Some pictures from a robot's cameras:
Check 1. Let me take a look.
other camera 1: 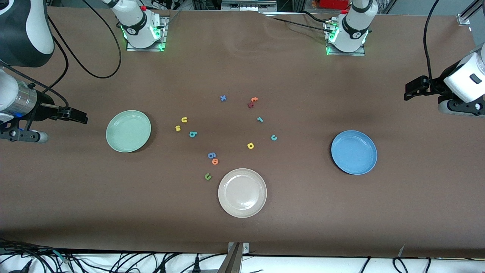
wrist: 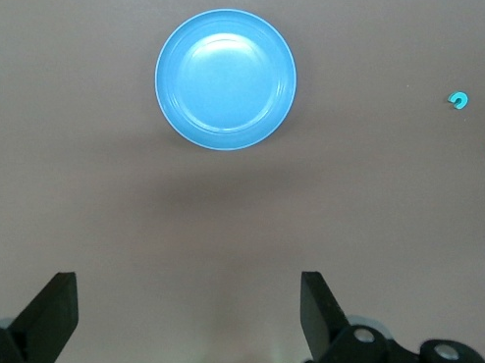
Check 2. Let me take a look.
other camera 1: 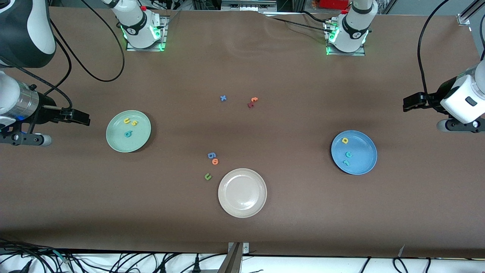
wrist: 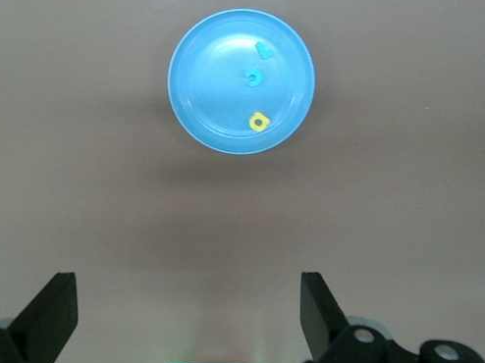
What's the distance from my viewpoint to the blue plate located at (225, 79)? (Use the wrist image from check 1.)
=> around 551 millimetres
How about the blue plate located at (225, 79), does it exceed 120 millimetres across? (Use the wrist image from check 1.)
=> yes
